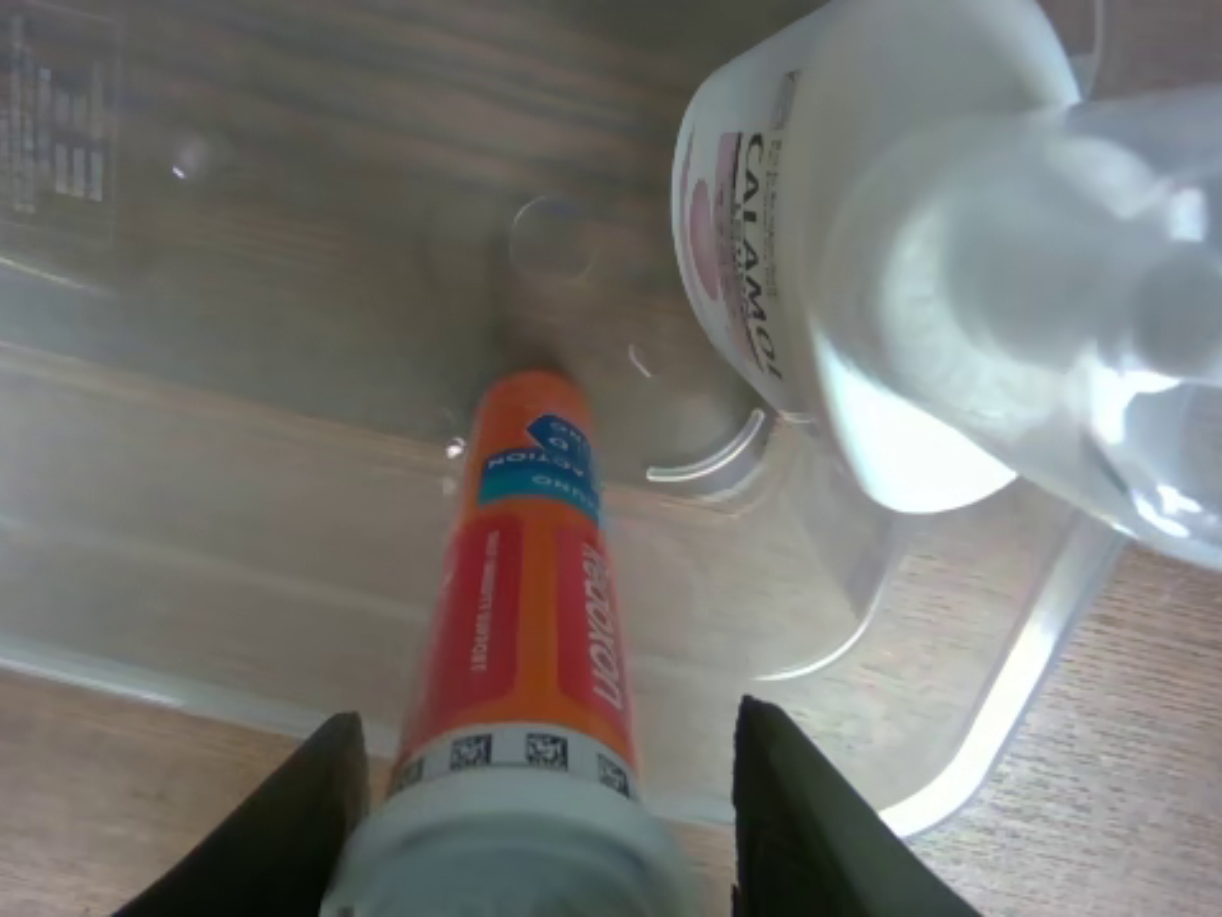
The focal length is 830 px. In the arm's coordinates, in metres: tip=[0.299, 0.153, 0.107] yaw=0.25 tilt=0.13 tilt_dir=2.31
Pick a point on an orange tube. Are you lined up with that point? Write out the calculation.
Orange tube: at (530, 587)
Spot straight below the gripper: (548, 452)
Offset right in the picture: about 0.001 m
Offset up in the picture: about 0.016 m (as if seen from straight overhead; perspective puts the point's pixel below the landing spot)
Picture right, in the arm's axes = (cos(yaw), sin(yaw)) = (cos(0.25), sin(0.25)) = (0.969, 0.247)
Picture up, in the arm's axes = (-sin(yaw), cos(yaw)) = (-0.247, 0.969)
Move = offset right * picture right + offset up * picture up = 0.001 * (0.969, 0.247) + 0.016 * (-0.247, 0.969) = (-0.003, 0.016) m
Goal = tip + move = (0.299, 0.153) + (-0.003, 0.016) = (0.296, 0.169) m
Distance to move = sqrt((-0.003)^2 + 0.016^2) = 0.016 m
Lined up (within 0.02 m)? 0.016 < 0.02, so yes
